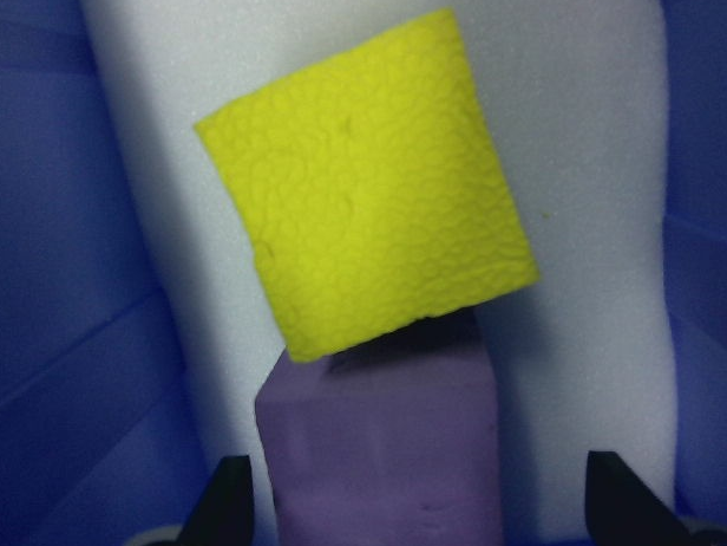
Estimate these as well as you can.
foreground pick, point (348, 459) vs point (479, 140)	point (479, 140)
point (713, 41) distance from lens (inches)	5.3
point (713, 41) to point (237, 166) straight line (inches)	4.7
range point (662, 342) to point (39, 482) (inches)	7.3
